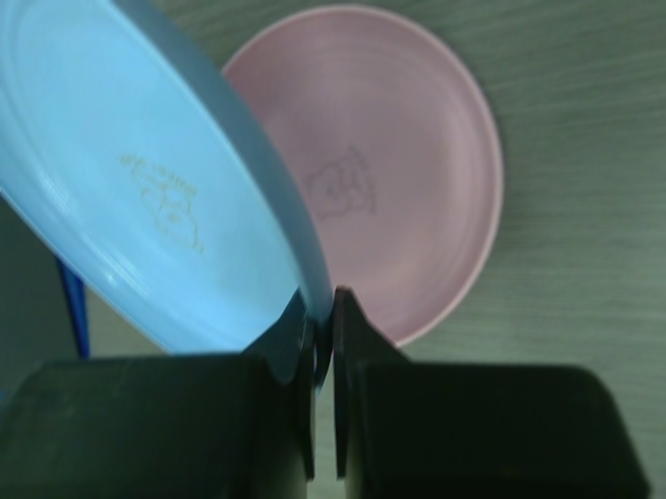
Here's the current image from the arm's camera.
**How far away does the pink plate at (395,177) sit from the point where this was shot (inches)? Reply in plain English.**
From where the picture was taken, the pink plate at (395,177) is about 9.5 in away.

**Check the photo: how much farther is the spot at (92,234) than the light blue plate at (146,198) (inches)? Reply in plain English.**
The spot at (92,234) is farther from the camera than the light blue plate at (146,198) by 1.5 in.

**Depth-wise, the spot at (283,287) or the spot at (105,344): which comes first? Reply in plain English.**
Of the two, the spot at (283,287) and the spot at (105,344), the one nearest the camera is the spot at (283,287).

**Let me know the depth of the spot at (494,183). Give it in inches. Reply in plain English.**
The spot at (494,183) appears at a camera distance of 8.3 in.

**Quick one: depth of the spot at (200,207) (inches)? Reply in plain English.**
The camera sees the spot at (200,207) at a depth of 6.1 in.

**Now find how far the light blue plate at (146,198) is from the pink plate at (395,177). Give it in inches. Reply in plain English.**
The distance separating the pink plate at (395,177) and the light blue plate at (146,198) is roughly 5.4 in.

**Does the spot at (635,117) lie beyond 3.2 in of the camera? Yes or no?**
yes

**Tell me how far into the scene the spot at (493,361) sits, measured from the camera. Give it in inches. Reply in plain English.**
The spot at (493,361) has a depth from the camera of 9.0 in.

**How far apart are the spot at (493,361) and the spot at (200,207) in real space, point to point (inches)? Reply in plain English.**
The distance from the spot at (493,361) to the spot at (200,207) is 7.0 in.

